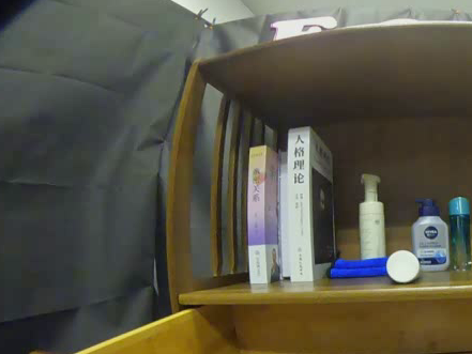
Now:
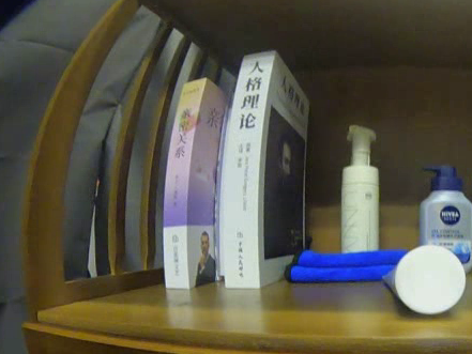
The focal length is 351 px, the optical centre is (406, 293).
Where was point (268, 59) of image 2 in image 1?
[306, 133]
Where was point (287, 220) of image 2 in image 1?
[324, 240]
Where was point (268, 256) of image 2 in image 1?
[316, 262]
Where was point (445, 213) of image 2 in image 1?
[428, 231]
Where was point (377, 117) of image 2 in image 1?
[382, 161]
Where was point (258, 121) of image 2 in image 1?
[305, 178]
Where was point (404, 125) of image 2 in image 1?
[402, 165]
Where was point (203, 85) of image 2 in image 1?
[264, 150]
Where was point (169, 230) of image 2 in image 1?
[253, 247]
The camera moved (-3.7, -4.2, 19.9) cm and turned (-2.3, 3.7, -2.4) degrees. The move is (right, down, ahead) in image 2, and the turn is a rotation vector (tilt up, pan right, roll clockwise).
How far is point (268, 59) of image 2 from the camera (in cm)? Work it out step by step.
Match in image 1: (306, 133)
Lens distortion: too large to triangulate
Depth by eye ≈ 24.6 cm
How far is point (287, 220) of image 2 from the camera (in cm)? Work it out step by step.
Match in image 1: (324, 240)
Lens distortion: too large to triangulate
Depth by eye ≈ 35.4 cm
